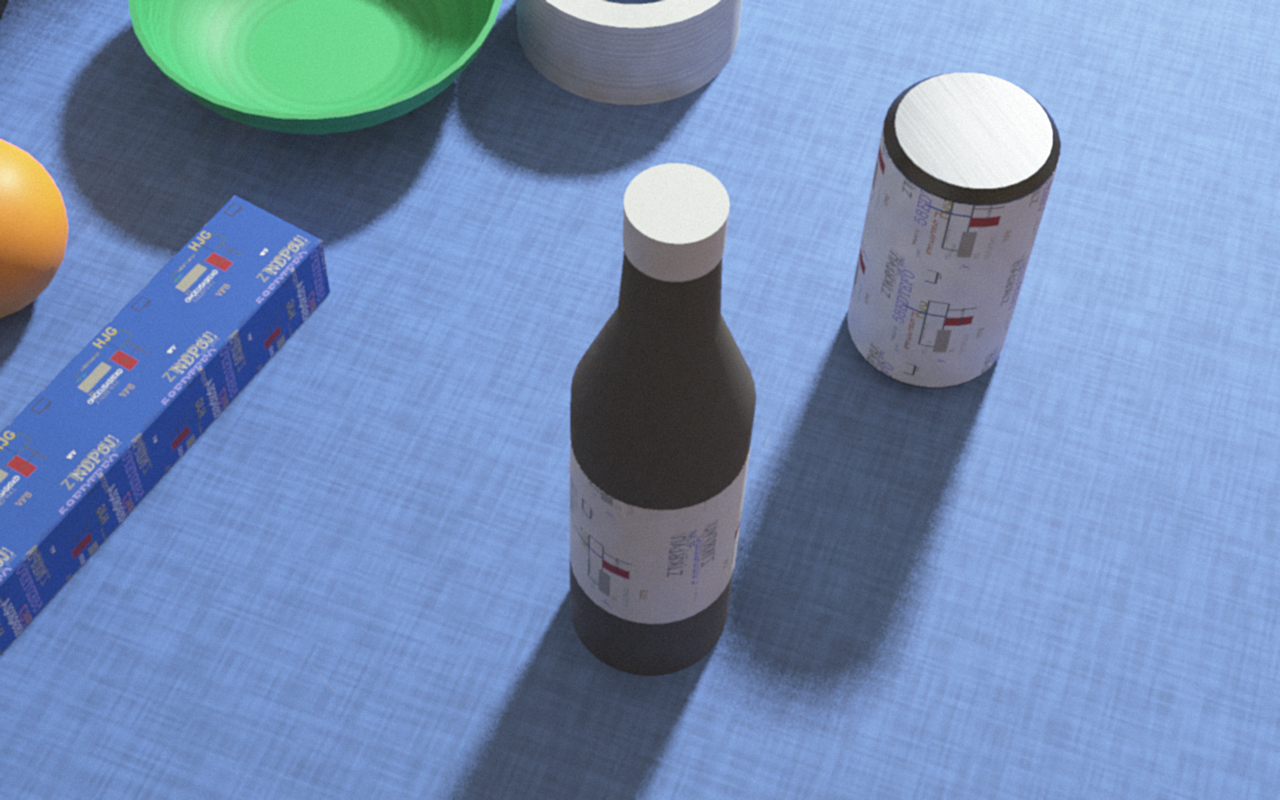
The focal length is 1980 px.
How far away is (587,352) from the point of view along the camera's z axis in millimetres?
632

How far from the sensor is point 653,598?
686 millimetres

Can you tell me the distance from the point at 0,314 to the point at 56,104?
135 mm

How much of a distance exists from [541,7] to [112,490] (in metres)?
0.290

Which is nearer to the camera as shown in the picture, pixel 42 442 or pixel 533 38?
pixel 42 442

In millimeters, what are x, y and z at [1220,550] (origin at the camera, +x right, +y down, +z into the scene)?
(226, 59, 773)

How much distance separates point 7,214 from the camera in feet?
2.538

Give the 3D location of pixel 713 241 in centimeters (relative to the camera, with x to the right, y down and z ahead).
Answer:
(2.1, -4.5, 56.0)

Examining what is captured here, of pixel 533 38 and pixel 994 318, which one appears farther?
pixel 533 38

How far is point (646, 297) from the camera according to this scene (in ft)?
1.895

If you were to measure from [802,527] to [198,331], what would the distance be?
0.248 metres

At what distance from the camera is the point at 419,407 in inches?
31.52

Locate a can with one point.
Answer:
(950, 227)

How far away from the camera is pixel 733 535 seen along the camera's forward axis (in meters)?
0.683

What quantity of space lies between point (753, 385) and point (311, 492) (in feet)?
0.717

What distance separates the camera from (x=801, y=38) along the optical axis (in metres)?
0.929

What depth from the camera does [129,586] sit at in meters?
0.749

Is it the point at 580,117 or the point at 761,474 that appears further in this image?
the point at 580,117
